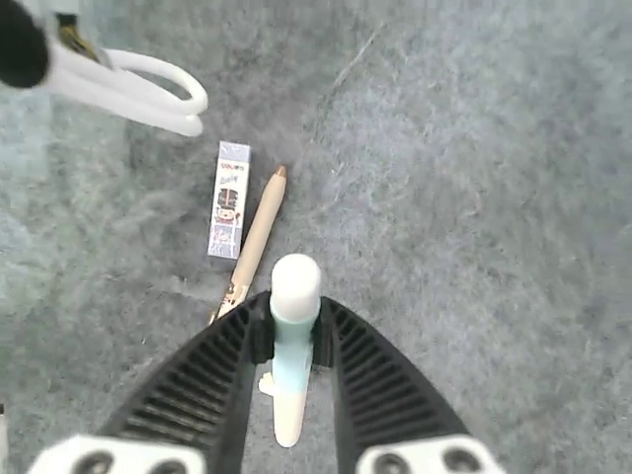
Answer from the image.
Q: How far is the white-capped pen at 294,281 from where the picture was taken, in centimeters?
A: approximately 11.4cm
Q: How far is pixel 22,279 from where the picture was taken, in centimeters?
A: approximately 25.4cm
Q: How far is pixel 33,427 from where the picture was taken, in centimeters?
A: approximately 26.1cm
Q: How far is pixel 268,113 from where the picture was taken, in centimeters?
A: approximately 24.5cm
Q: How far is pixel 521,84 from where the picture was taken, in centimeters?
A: approximately 24.7cm
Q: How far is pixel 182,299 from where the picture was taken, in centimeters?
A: approximately 25.5cm
